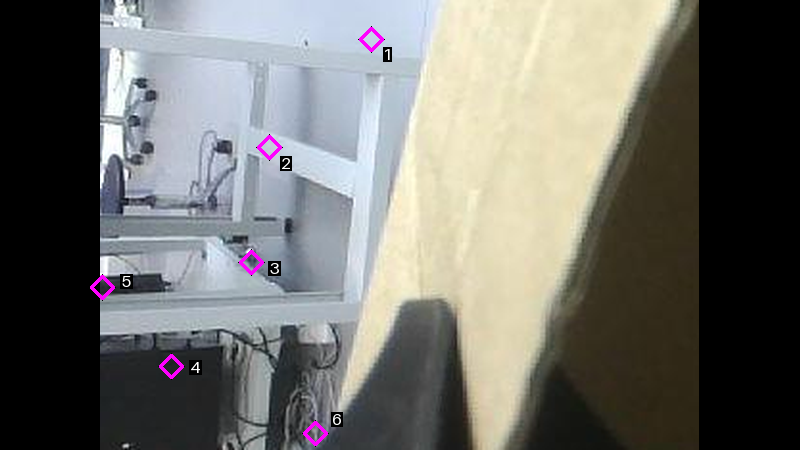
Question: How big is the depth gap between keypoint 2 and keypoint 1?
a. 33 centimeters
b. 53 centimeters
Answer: b.

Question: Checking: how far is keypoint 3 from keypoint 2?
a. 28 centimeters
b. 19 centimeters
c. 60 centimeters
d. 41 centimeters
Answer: c.

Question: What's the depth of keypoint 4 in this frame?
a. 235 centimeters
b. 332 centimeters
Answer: b.

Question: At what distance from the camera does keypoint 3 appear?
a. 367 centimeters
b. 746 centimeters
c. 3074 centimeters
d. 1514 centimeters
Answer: a.

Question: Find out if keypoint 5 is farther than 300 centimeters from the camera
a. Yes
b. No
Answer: a.

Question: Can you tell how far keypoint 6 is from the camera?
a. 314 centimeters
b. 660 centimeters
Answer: a.

